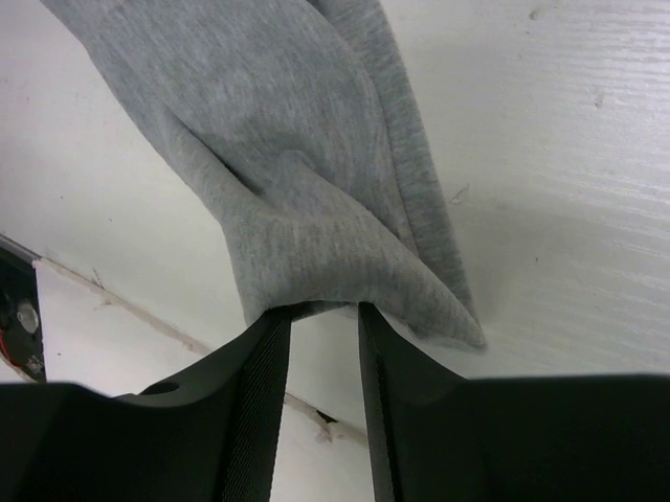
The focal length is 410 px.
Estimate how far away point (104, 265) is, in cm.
27.3
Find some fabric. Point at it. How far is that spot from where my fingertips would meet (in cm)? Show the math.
Where the fingertips would meet: at (323, 308), depth ≈ 14.9 cm
Fabric: at (275, 104), depth ≈ 16.3 cm
Ahead = object depth - fingertip depth = 16.3 - 14.9 = 1.4 cm
Right of the fingertips ≈ -1.9 cm
Down from the fingertips ≈ -7.9 cm
Total distance = √(ahead² + right² + down²) = √(1.4² + (-1.9)² + (-7.9)²) = 8.2 cm
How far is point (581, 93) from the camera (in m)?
0.124
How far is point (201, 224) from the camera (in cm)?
21.9
